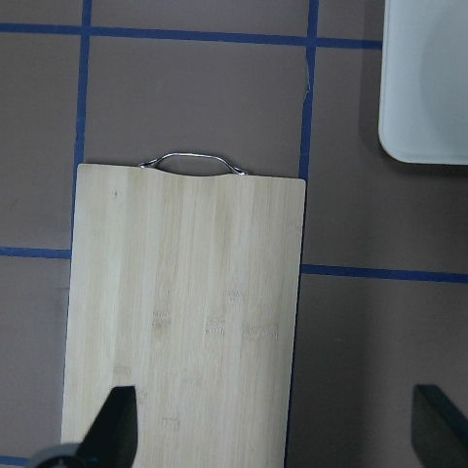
The along-axis distance from the fingertips to the tray located at (x=442, y=117) works out to 33.0 centimetres.
For a straight-on approach to the tray located at (x=442, y=117), shift the end effector 20.0 centimetres right and 14.5 centimetres up.
